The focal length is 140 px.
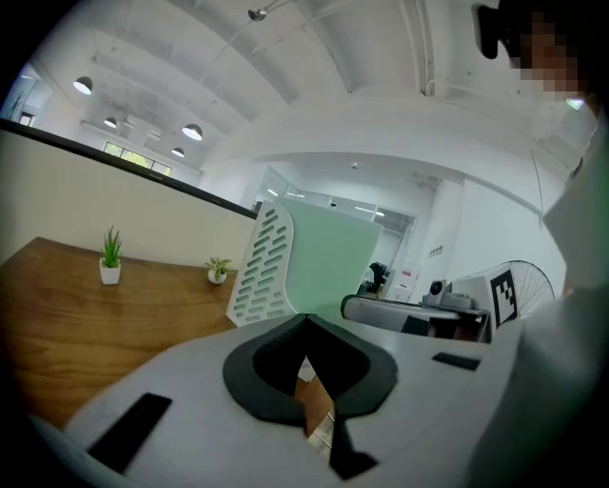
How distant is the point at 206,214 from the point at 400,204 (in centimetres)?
341.0

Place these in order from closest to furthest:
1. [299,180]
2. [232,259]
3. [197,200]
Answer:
[197,200] → [232,259] → [299,180]

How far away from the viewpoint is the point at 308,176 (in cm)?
396.6

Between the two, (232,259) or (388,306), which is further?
(232,259)

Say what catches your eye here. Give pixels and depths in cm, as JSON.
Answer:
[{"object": "holder", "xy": [262, 272], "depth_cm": 28.9}, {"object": "folder", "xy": [328, 258], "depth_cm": 24.3}]

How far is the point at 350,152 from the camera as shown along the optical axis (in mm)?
1485

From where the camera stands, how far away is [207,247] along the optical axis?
51.0 centimetres

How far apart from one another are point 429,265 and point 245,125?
5046 millimetres

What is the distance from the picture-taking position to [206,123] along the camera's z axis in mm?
3054

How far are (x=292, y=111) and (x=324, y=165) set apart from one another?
66.19 inches

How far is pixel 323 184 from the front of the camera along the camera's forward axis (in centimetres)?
370.9

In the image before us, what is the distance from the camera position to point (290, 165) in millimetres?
3651

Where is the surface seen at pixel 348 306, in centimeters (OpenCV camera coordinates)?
(3.9, 5.6, 11.9)

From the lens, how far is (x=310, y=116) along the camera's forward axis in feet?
6.357

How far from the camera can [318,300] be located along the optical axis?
0.785 feet

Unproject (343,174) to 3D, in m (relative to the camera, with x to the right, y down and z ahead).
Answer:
(0.986, -1.774, 3.447)

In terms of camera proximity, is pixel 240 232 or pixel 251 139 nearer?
pixel 240 232

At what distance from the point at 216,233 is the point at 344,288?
53.5 cm
